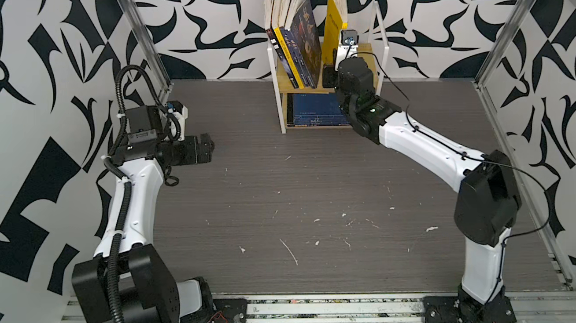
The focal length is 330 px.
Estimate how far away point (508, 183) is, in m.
0.519
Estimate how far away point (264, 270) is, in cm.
82.2
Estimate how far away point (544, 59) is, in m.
0.964
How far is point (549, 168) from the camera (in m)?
0.942
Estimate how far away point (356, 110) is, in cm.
66.6
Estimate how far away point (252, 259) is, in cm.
86.2
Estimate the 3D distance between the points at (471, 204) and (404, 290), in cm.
40.9
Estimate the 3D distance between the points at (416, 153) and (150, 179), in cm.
44.8
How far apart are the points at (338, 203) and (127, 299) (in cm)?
60.3
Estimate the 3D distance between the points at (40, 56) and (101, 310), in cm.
55.9
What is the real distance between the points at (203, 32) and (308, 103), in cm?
43.8
